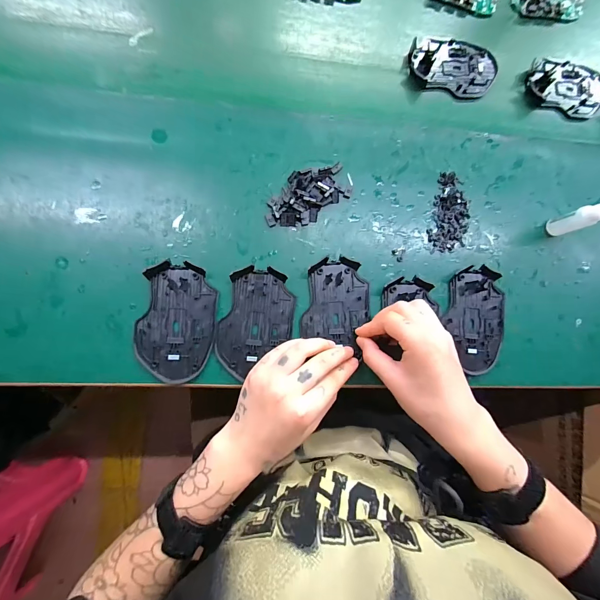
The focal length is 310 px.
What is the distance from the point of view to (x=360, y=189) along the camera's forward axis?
34.6 centimetres

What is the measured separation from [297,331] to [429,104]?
317mm

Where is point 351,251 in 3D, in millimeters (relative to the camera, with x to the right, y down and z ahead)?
(57, -53, 341)

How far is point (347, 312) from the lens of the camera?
0.333m

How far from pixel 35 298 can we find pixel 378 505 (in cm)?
36.9

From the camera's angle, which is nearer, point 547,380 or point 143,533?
point 143,533

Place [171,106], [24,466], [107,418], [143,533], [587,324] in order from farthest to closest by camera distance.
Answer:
[107,418] > [24,466] > [587,324] > [171,106] > [143,533]

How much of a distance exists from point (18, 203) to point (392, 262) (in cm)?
38.3

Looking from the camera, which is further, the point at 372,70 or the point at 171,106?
the point at 372,70

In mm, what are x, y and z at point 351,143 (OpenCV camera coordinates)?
(58, -175, 348)

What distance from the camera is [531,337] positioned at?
36.0 cm

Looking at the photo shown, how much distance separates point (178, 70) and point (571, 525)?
590mm

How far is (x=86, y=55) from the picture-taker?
13.21 inches

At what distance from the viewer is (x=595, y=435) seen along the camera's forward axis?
442 mm

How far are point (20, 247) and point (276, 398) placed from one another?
286 mm

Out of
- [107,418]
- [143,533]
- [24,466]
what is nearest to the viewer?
[143,533]

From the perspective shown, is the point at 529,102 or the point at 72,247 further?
the point at 529,102

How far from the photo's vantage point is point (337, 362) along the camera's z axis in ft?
0.951

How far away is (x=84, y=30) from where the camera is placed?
1.107 feet

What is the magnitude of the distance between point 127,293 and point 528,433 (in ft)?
2.236

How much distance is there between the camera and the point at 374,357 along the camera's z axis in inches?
11.75

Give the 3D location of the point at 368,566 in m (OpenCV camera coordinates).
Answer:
(0.043, 0.165, 0.191)

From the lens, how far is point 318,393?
0.274 metres
